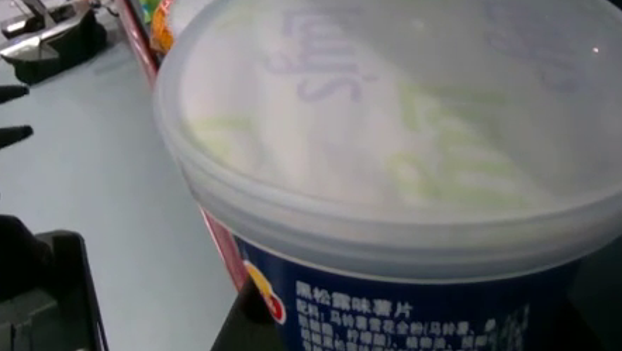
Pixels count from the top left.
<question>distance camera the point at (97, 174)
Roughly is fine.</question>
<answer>210 centimeters</answer>
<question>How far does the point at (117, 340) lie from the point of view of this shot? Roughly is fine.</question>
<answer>144 centimeters</answer>
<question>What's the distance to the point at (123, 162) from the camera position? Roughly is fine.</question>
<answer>213 centimeters</answer>
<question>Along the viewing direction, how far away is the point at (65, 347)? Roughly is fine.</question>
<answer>51 centimeters</answer>
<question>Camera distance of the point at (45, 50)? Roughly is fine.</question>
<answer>283 centimeters</answer>
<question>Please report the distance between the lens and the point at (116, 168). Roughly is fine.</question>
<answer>210 centimeters</answer>
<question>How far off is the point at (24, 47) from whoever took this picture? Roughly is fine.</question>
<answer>279 centimeters</answer>
